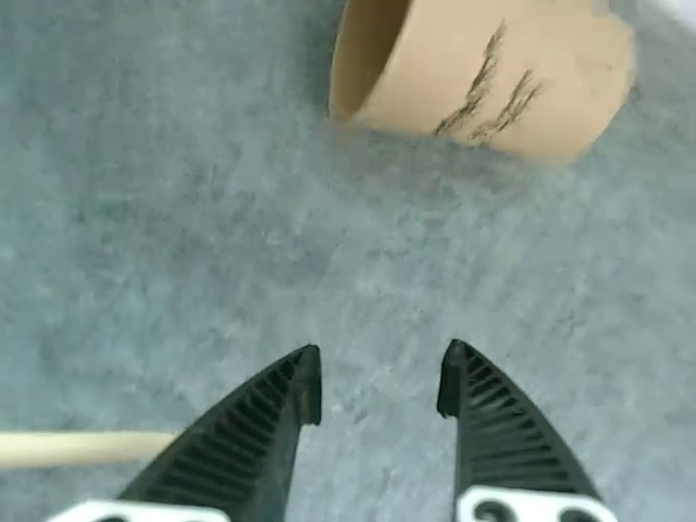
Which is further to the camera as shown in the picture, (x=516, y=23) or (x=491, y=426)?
(x=516, y=23)

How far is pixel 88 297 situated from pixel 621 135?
23.8 cm

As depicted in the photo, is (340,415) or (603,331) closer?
(340,415)

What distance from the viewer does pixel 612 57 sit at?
166 millimetres

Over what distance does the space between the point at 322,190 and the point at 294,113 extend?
33 mm

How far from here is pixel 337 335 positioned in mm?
172

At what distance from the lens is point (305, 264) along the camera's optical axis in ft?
0.57

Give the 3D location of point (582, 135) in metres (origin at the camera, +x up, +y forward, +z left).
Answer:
(0.046, 0.179, -0.080)

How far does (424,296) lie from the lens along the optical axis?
7.27 inches

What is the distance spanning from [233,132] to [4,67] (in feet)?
0.25

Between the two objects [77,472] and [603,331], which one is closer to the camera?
[77,472]

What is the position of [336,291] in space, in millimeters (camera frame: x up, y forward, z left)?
(-11, 175, 9)

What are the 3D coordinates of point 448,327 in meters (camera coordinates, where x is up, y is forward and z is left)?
(-0.025, 0.184, -0.033)

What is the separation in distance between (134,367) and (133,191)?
57 mm

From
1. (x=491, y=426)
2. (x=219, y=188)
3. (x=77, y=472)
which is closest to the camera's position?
(x=491, y=426)

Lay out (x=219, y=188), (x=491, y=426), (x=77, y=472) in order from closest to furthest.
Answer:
(x=491, y=426) < (x=77, y=472) < (x=219, y=188)

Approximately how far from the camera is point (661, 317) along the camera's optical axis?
0.708ft

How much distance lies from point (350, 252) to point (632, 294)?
0.418 feet

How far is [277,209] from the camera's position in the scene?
17.7 cm

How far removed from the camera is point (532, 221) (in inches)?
8.20

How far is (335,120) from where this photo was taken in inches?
7.62

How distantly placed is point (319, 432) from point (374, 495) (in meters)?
0.03

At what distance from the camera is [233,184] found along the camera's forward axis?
17.4 centimetres
